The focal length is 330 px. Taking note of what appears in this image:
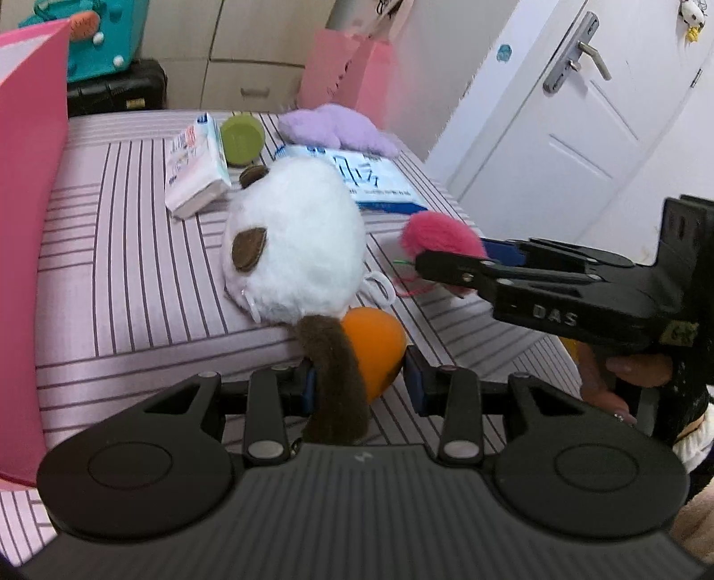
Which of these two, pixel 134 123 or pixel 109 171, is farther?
pixel 134 123

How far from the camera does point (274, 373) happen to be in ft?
0.35

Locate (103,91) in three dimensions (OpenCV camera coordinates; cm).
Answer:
(-57.1, -40.9, 48.5)

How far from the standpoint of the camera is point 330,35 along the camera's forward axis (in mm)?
685

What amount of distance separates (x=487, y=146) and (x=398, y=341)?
0.61 meters

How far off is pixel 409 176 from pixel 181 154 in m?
0.24

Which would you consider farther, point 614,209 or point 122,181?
point 614,209

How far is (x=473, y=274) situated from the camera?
16.7 centimetres

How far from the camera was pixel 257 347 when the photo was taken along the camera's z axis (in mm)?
160

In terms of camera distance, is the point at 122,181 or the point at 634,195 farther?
the point at 634,195

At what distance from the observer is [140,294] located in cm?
14.8

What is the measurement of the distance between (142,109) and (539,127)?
2.988ft

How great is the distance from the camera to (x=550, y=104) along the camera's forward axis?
561 mm

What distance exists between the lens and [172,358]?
5.38 inches

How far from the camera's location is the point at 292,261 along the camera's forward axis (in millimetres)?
138

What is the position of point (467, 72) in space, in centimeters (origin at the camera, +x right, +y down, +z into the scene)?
(19.0, -35.9, 48.7)

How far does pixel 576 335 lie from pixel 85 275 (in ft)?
0.81

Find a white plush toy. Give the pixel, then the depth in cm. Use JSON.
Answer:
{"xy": [290, 241], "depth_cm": 13.8}
